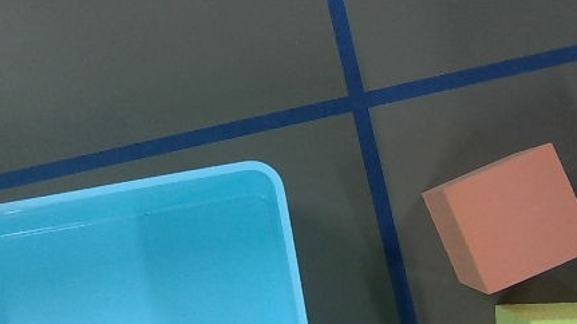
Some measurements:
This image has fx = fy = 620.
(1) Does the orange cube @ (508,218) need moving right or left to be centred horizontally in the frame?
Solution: Left.
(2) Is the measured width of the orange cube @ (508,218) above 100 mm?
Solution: Nope.
